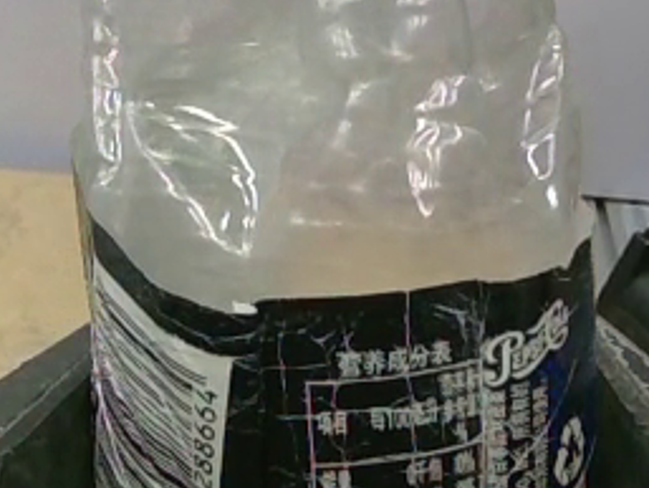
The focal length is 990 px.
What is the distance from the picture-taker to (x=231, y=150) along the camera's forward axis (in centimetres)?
8.8

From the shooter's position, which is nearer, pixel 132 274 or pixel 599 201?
pixel 132 274

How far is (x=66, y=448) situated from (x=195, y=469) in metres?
0.026

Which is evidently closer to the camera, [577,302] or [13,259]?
[577,302]

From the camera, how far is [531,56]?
0.311 ft

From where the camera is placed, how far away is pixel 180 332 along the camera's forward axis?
0.296 feet

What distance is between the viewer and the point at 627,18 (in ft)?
2.328

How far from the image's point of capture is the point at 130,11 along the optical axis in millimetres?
93

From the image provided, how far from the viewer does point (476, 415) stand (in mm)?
92

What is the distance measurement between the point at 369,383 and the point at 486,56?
0.105 ft

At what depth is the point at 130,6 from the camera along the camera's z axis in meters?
0.093

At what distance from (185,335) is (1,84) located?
77.0 cm

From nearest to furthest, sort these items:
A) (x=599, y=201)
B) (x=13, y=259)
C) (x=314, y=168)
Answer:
(x=314, y=168), (x=13, y=259), (x=599, y=201)

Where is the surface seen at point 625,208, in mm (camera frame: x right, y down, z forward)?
(247, -29, 792)

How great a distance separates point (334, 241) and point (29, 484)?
0.042 meters

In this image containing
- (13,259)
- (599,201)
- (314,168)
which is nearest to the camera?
(314,168)

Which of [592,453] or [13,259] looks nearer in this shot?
[592,453]

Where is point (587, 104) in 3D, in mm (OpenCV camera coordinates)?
(206, -109, 754)

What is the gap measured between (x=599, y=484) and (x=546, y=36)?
0.054 m

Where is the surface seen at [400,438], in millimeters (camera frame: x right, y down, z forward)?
(7, 18, 90)

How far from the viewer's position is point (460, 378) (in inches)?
3.57

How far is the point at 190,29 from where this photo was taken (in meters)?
0.089

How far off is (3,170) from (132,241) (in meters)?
0.764
